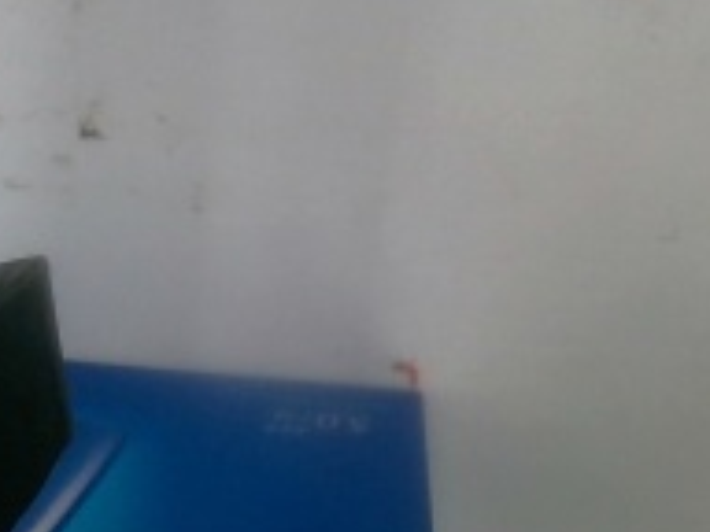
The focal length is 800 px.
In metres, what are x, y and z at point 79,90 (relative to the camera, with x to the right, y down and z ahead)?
(-0.089, -0.057, 0.259)

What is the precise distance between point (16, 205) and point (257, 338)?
0.304 feet

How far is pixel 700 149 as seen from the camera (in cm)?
25.8

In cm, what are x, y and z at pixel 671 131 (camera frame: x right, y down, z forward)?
(10.2, -4.4, 25.7)

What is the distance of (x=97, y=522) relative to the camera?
0.20 metres

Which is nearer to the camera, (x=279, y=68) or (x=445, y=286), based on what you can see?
(x=279, y=68)

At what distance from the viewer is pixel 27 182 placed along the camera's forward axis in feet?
0.88

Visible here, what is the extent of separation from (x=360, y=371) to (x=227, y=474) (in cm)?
7.3

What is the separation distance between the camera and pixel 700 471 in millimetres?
294

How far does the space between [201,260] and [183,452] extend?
6.8cm

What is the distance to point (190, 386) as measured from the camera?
0.911ft

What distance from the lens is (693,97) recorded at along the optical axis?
0.831ft

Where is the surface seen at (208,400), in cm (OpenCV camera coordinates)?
(-4.9, 4.5, 26.9)

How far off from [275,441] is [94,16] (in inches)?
5.69

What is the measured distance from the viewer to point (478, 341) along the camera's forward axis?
0.922 feet

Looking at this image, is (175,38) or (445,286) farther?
(445,286)

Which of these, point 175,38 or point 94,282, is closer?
point 175,38

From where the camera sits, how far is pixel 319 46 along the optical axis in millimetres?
252

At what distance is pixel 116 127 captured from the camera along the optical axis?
262mm

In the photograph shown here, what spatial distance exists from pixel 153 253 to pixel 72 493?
0.290ft

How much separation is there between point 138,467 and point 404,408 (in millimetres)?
90
